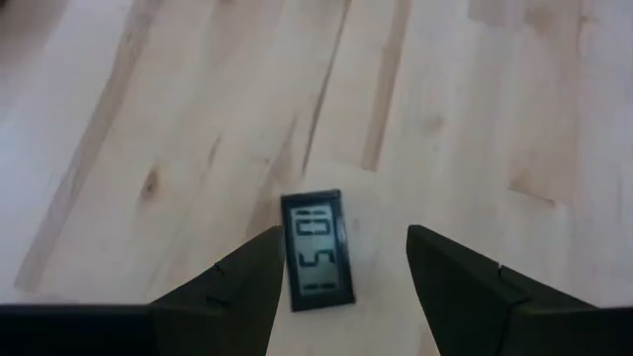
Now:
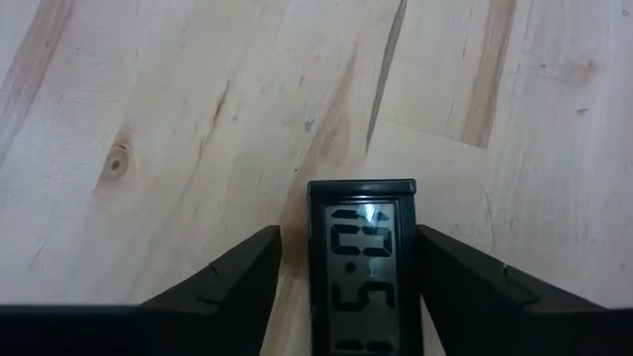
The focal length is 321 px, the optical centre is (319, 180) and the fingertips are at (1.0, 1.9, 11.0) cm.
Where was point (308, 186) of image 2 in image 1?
[279, 197]
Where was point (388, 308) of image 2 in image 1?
[331, 263]
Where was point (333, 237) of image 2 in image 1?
[297, 226]
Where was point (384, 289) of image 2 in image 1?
[328, 253]
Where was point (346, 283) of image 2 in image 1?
[306, 251]
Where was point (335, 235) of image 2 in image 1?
[298, 225]
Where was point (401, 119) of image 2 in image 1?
[324, 154]
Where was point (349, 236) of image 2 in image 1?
[305, 225]
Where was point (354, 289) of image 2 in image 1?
[311, 254]
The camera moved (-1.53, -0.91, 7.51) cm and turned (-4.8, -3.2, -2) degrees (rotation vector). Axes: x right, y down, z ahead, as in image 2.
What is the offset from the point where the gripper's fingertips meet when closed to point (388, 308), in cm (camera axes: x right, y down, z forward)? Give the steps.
Same point in image 1: (331, 263)
Lens distortion: small
Corrected for the turn = (331, 263) rotated by (4.8, 3.2, 2) degrees = (346, 236)
Disparity in y = 236 - 308 = -72 px
Pixels from centre = 236 - 180 = 56 px
Depth = (focal length * move down - pixels from centre * move ahead) / disparity = (321 * (-0.91) - 56 * 7.51) / (-72) = (-292.11 - 420.56) / (-72) = -712.67 / (-72) = 9.9 cm
Right of the camera = (x - centre x) * depth / focal length = (388 - 319) * 9.9 / 321 = 2.1 cm
Down from the camera = (y - centre y) * depth / focal length = (308 - 180) * 9.9 / 321 = 3.9 cm
From the fingertips = (right, down, depth) - fingertips = (2.1, 3.9, 9.9) - (1.0, 1.9, 11.0) = (1.1, 2.0, -1.1) cm
Between the fingers? maybe
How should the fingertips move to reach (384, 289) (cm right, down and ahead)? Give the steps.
Same point in image 1: (328, 253)
Lens distortion: small
Corrected for the turn = (328, 253) rotated by (4.8, 3.2, 2) degrees = (344, 226)
Disparity in y = 226 - 289 = -63 px
Pixels from centre = 226 - 180 = 46 px
Depth = (focal length * move down - pixels from centre * move ahead) / disparity = (321 * (-0.91) - 46 * 7.51) / (-63) = (-292.11 - 345.46) / (-63) = -637.57 / (-63) = 10.1 cm
Right of the camera = (x - centre x) * depth / focal length = (384 - 319) * 10.1 / 321 = 2.0 cm
Down from the camera = (y - centre y) * depth / focal length = (289 - 180) * 10.1 / 321 = 3.4 cm
From the fingertips = (right, down, depth) - fingertips = (2.0, 3.4, 10.1) - (1.0, 1.9, 11.0) = (1.0, 1.5, -0.9) cm
Between the fingers? maybe
